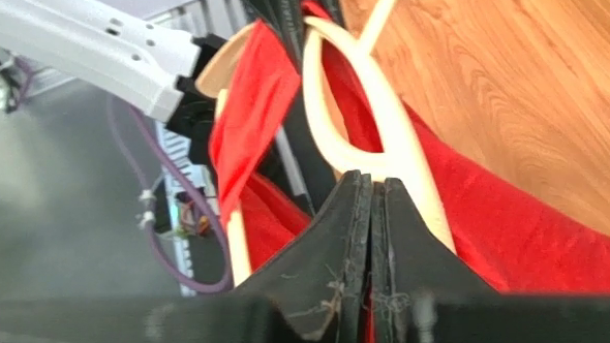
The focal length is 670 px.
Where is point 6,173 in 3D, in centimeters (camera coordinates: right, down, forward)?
(-32.4, 0.0, 77.0)

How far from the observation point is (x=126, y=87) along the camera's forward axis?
1.740 feet

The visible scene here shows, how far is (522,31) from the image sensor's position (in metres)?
0.666

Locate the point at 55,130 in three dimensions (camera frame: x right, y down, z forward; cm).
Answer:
(-28.1, -4.8, 79.0)

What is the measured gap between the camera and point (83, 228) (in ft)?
2.253

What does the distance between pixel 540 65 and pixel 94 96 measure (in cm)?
50.7

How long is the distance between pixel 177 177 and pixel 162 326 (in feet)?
2.110

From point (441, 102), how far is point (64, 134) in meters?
0.426

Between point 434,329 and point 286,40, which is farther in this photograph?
point 286,40

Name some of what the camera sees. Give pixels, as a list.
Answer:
- hanger (368, 93)

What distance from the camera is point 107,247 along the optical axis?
66.2 cm

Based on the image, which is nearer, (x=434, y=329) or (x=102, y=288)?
(x=434, y=329)

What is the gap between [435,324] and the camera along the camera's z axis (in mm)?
35

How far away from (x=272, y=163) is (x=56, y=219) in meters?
0.233

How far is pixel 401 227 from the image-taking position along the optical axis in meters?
0.109

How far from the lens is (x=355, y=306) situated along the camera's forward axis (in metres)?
0.083

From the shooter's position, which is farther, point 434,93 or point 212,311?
point 434,93

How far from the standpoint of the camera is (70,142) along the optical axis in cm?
77.0
